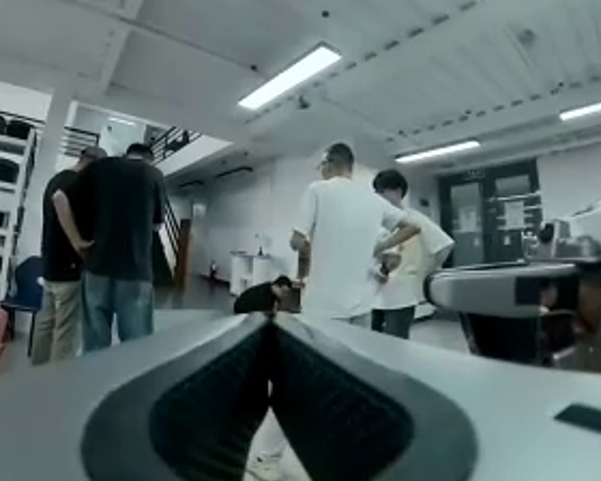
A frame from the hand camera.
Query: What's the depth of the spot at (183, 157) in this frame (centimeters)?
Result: It's roughly 458.5 cm from the lens.
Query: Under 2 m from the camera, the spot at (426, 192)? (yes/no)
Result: No
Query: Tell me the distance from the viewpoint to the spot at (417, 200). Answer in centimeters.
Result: Close to 532.1 cm.
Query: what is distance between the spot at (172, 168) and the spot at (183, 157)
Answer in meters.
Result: It's about 0.267 m.
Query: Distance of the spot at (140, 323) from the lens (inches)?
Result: The camera is 63.1 in from the spot at (140, 323).
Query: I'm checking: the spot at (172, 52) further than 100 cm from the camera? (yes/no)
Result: Yes
